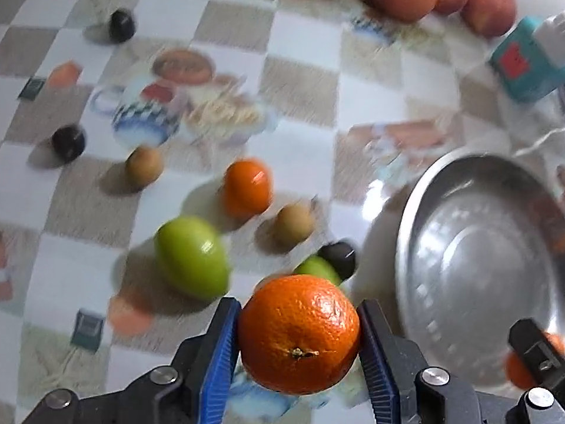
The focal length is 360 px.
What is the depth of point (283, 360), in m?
0.096
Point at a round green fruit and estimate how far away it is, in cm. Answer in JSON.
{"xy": [188, 248], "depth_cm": 19.4}
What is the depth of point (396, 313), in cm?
24.7
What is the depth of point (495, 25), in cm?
37.5
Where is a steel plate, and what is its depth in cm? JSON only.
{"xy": [489, 253], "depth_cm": 28.6}
